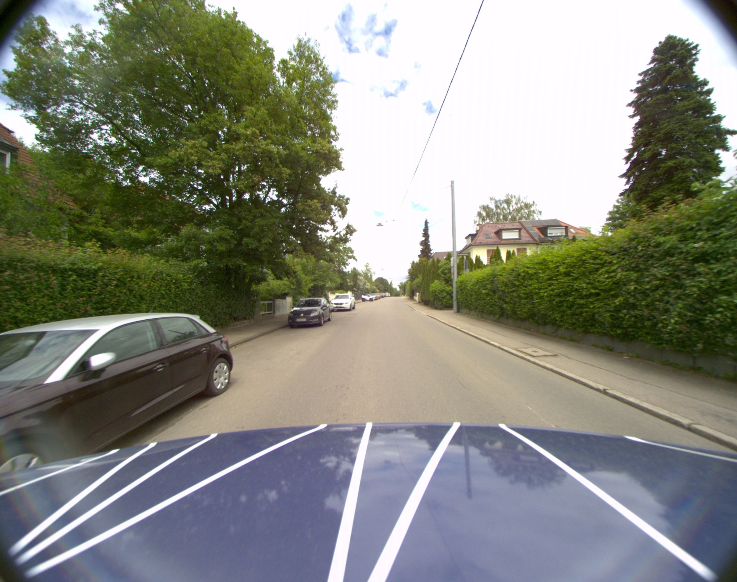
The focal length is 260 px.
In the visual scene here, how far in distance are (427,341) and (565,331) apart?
3956 millimetres

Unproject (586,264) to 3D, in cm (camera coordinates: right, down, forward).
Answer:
(535, -71, 640)

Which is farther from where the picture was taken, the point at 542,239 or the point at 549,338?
the point at 542,239

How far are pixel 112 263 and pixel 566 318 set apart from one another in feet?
38.8

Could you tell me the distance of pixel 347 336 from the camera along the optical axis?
1035 centimetres

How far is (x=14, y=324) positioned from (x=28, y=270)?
99 cm

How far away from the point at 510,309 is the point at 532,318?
4.65 ft

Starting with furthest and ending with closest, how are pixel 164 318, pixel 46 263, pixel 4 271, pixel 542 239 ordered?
1. pixel 542 239
2. pixel 164 318
3. pixel 46 263
4. pixel 4 271

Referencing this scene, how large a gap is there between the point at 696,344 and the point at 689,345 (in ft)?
0.30

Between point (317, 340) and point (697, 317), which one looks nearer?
point (697, 317)

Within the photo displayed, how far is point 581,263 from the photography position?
21.7ft

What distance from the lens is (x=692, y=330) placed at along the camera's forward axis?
4.16m

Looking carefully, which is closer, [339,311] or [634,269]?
[634,269]

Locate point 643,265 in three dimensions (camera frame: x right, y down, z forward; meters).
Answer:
(5.27, -0.54, 4.98)

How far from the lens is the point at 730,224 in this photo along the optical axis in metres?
3.86

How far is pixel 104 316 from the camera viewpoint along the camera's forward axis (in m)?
5.79

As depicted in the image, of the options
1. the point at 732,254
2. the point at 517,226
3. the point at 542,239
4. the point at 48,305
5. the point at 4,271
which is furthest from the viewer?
the point at 517,226

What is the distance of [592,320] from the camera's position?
6129 mm

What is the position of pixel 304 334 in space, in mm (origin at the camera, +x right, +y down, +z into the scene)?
(-2773, 1742, 10975)

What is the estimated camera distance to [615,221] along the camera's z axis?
3633 centimetres

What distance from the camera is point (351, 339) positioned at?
31.7 ft

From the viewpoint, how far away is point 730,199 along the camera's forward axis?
4.00 meters

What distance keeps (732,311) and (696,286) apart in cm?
65
